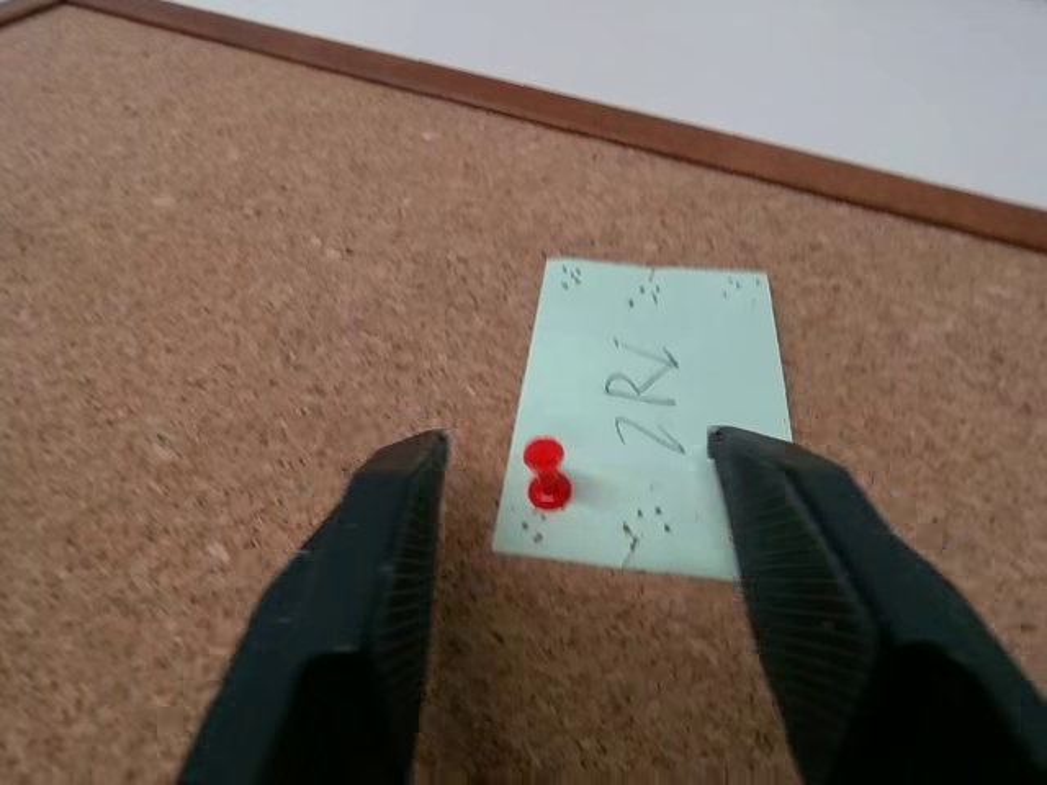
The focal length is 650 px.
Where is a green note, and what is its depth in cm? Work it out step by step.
Pixel: (653, 412)
Opposite edges: (519, 400), (792, 432)
Size in pixels = sqrt((792 - 519)^2 + (432 - 400)^2) = 275 px
Physical size ≈ 5.1 cm
Distance = focal length * physical size / size in pixels = 650 * 5.1 / 275 = 12.1 cm
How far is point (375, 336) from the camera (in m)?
0.135
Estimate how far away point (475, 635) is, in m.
0.096
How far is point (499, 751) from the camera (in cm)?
8.6
